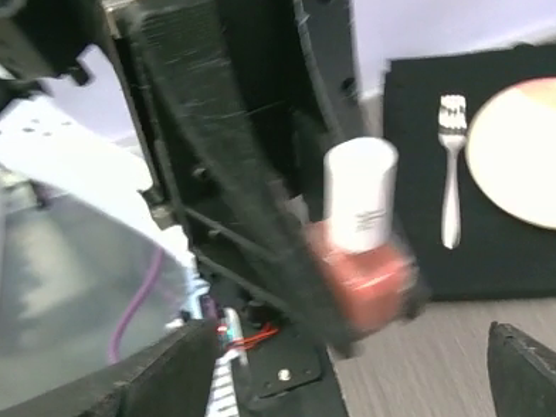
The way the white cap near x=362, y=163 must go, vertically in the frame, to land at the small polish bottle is down.
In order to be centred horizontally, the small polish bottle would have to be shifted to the left.
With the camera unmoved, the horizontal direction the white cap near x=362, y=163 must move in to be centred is left.
